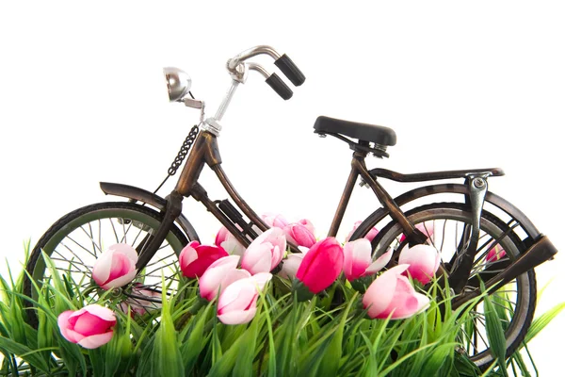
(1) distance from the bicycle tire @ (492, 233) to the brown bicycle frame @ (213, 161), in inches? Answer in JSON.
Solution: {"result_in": 5.9}
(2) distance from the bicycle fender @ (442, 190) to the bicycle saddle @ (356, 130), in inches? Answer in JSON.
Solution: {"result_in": 2.2}
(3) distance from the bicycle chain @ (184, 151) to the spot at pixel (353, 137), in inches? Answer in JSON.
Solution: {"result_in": 3.5}
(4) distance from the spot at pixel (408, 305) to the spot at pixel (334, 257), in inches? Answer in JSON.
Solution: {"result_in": 1.4}
